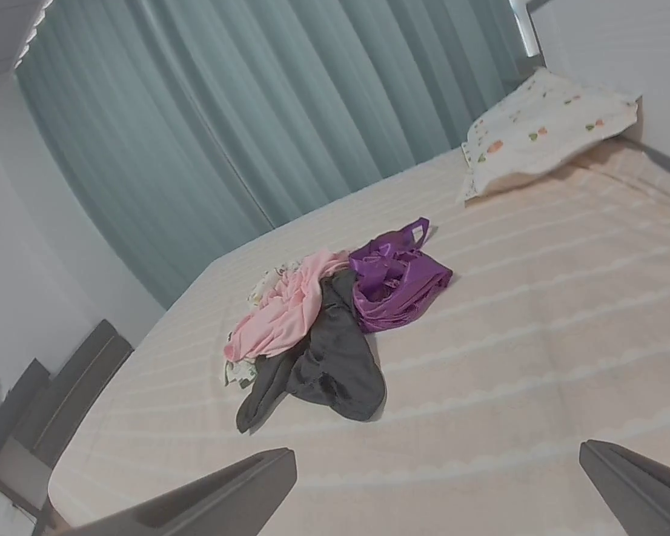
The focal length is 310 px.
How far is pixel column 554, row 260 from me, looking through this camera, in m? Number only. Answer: 0.38
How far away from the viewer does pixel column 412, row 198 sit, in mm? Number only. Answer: 918
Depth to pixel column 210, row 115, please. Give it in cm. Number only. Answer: 179
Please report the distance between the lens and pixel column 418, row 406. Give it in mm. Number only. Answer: 329
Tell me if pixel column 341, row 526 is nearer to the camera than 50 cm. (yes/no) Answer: Yes
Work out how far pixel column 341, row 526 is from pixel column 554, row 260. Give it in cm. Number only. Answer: 44
